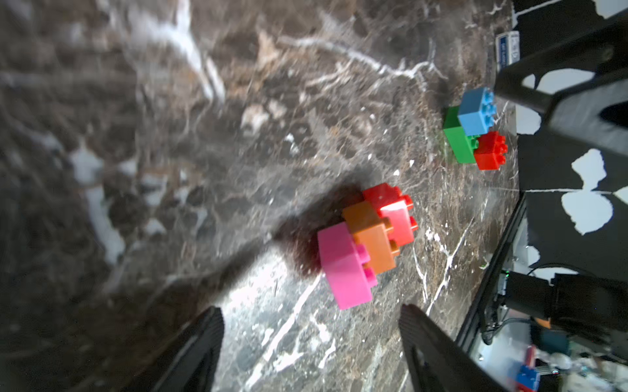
the green brick @ <463, 143> from gripper fingertips = 266 mm
Wrist image vertical direction from the gripper axis for the blue brick @ <476, 112> = up
the blue brick @ <476, 112> left-right offset from the jaws = 168 mm to the right
TCP to the blue brick @ <476, 112> along tool axis = 167 mm
